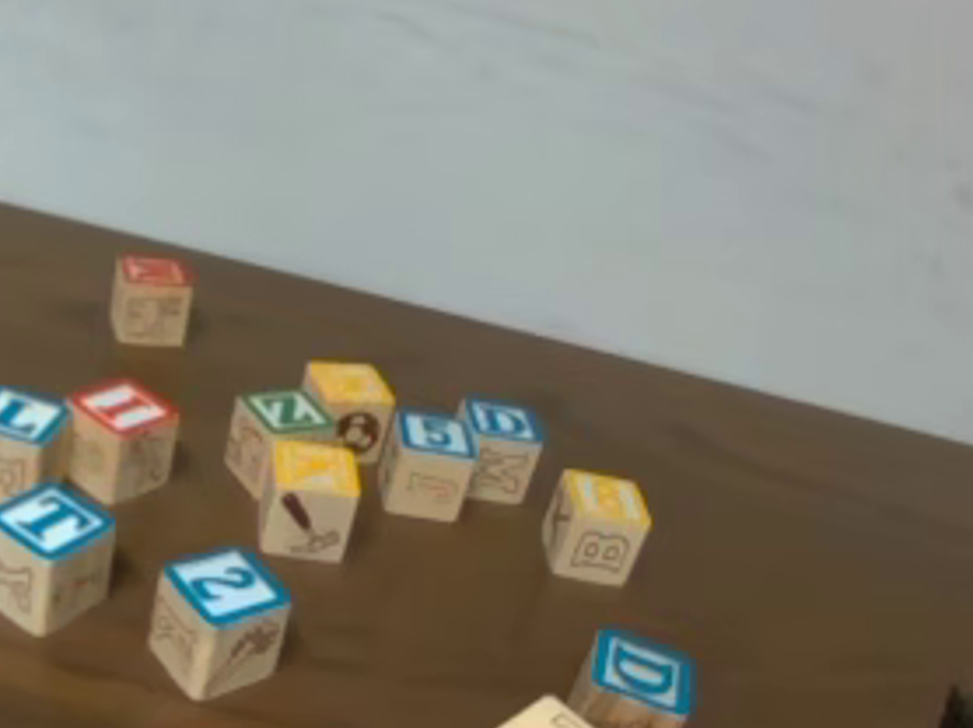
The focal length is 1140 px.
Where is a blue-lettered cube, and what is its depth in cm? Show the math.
Position in the image: (43, 530)
Endpoints: (34, 631), (55, 485)
Apparent span = sqrt((55 - 34)^2 + (631 - 485)^2) = 148 px
True span: about 4.4 cm
Depth = focal length * true span / apparent span = 1140 * 4.4 / 148 = 33.9 cm
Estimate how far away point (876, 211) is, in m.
0.58
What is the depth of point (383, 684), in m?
0.36
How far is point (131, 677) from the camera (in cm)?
34.0
